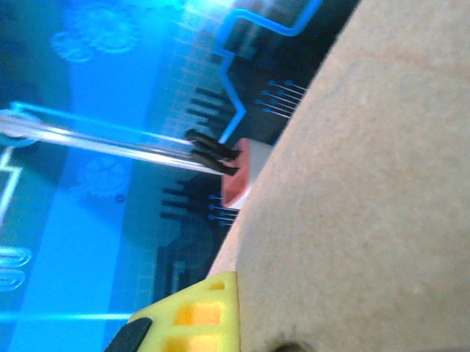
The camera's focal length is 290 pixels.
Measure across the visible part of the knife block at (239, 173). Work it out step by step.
Actual size ≈ 16.9 cm
Edges: (223, 205), (257, 141)
Size in the image = sqrt((257 - 223)^2 + (205 - 141)^2) = 72 px
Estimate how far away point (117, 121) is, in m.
0.852
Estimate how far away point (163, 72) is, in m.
0.700
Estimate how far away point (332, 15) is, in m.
0.574
